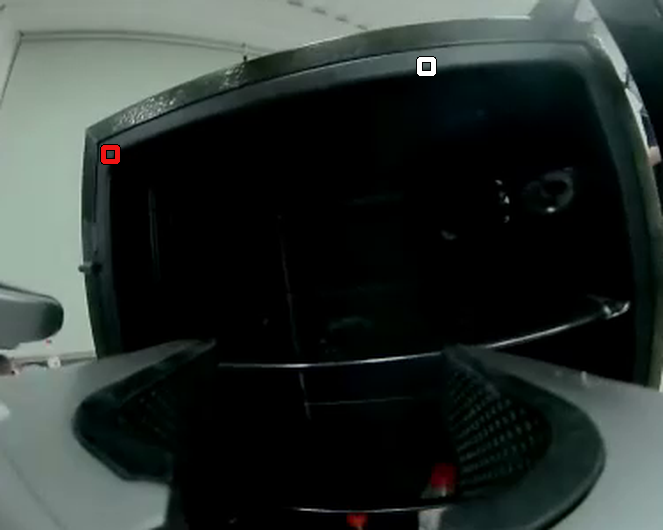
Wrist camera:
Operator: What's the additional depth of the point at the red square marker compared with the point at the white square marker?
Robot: 3.1 cm
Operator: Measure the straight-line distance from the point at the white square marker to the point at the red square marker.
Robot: 21.0 cm
